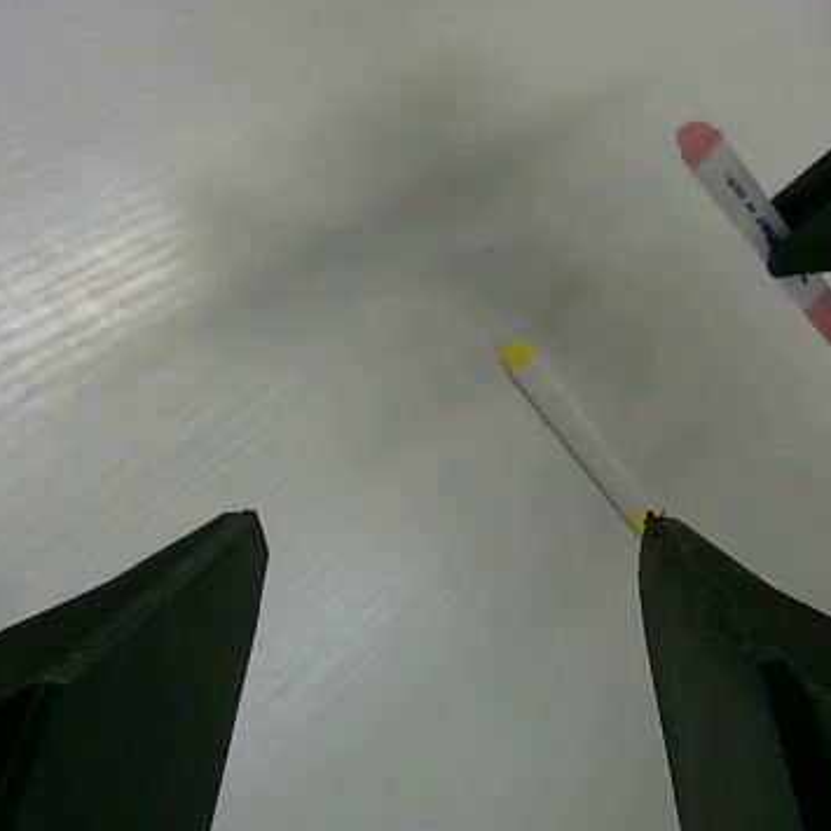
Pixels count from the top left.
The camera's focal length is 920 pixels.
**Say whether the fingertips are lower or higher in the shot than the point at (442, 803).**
In the shot, the fingertips appear higher than the point at (442, 803).

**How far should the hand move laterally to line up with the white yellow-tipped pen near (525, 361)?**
Should be 2.4 cm right.

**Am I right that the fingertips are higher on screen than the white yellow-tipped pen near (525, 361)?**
No.

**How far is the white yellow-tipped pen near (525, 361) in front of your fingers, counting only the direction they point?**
16.5 cm.

